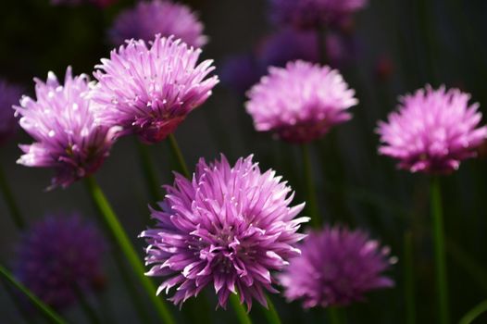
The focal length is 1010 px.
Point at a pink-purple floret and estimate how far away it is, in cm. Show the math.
Location: (224, 231)
Opposite edges: (148, 272), (293, 196)
Size in pixels = √((293 - 148)² + (272 - 196)²) = 164 px
Real size ≈ 3.6 cm
Distance = focal length × real size / size in pixels = 1010 × 3.6 / 164 = 22.2 cm
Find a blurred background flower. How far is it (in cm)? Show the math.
Location: (336, 268)
Opposite edges: (280, 282), (388, 255)
Size in pixels = √((388 - 280)² + (282 - 255)²) = 111 px
Real size ≈ 3.2 cm
Distance = focal length × real size / size in pixels = 1010 × 3.2 / 111 = 29.1 cm
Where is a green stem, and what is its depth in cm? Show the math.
Location: (310, 188)
Opposite edges: (304, 144), (316, 227)
Size in pixels = √((316 - 304)² + (227 - 144)²) = 84 px
Real size ≈ 2.4 cm
Distance = focal length × real size / size in pixels = 1010 × 2.4 / 84 = 28.9 cm
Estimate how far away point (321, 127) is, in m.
0.290
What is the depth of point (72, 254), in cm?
32.9
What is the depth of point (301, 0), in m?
0.356
